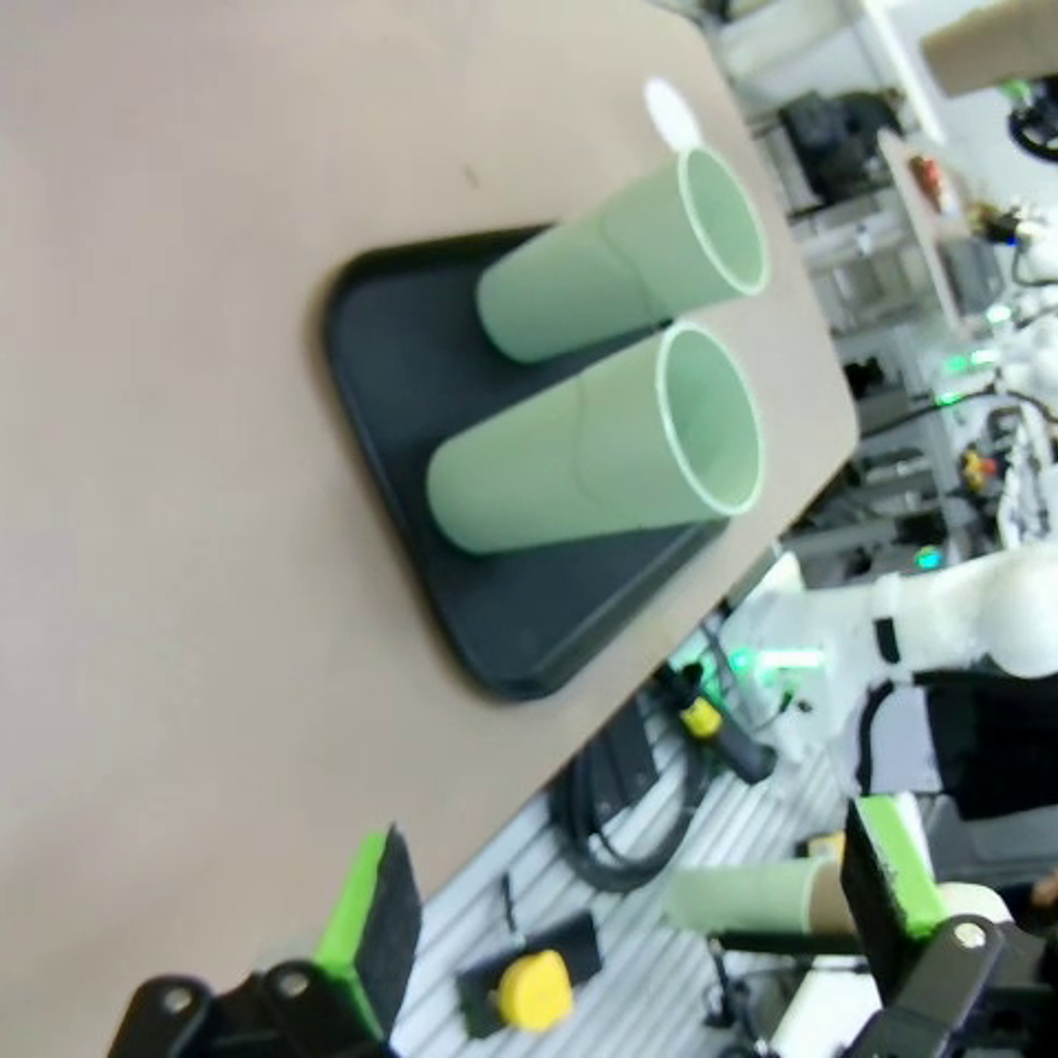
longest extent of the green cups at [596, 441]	17.2 centimetres
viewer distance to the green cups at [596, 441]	33.5 centimetres
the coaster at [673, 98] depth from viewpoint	76.2 centimetres
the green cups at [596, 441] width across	7.3 centimetres
